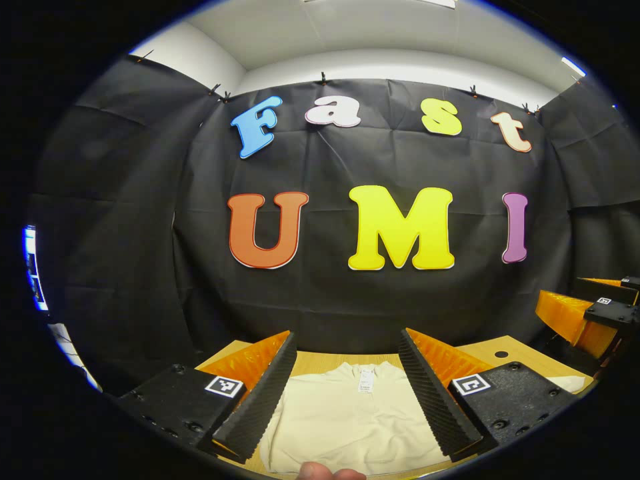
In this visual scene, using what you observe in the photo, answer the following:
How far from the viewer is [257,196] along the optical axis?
0.709 metres

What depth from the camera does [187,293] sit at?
27.48 inches

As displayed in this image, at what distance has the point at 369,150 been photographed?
657mm

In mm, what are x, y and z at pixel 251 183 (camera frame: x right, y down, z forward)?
(-251, -228, 718)

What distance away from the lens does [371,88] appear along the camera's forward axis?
68.3 centimetres

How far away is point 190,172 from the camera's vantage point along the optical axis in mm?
698

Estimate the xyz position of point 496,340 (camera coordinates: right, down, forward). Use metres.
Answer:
(0.629, 0.425, 0.494)

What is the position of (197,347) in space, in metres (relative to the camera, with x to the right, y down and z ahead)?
(-0.540, 0.496, 0.684)

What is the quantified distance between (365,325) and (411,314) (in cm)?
15.2

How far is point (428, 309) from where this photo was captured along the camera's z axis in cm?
57.6

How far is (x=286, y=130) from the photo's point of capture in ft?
2.348

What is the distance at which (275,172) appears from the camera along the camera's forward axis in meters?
0.710

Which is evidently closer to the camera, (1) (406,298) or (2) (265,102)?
(1) (406,298)

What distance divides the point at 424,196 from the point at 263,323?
0.716 m

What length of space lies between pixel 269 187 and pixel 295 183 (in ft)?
0.308

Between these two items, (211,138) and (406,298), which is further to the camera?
(211,138)

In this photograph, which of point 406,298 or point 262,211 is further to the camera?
point 262,211

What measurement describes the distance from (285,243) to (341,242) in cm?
17.8

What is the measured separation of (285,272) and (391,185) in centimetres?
46.0

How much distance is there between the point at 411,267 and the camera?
59.6 cm

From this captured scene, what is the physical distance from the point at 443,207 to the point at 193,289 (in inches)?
37.40
